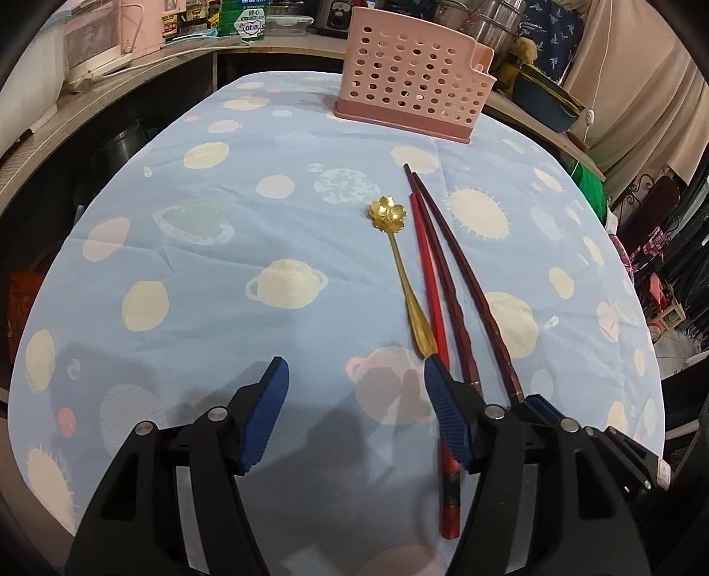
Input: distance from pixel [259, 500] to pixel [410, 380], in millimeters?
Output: 96 mm
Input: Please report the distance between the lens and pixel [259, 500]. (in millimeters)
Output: 89 mm
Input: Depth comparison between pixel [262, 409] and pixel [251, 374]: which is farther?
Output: Pixel [251, 374]
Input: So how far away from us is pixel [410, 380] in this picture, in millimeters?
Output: 134 mm
